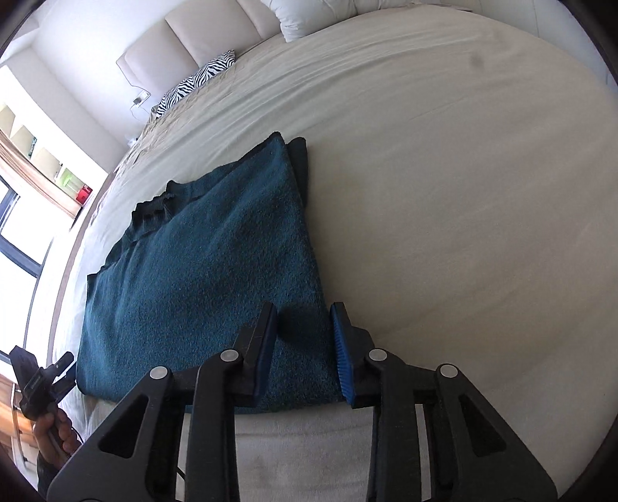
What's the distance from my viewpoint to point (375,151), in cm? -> 19.2 cm
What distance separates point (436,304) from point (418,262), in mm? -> 28 mm
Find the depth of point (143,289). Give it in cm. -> 21.5 cm
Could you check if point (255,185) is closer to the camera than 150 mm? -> No
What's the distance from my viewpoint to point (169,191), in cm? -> 30.7 cm
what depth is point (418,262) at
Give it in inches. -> 5.2 in
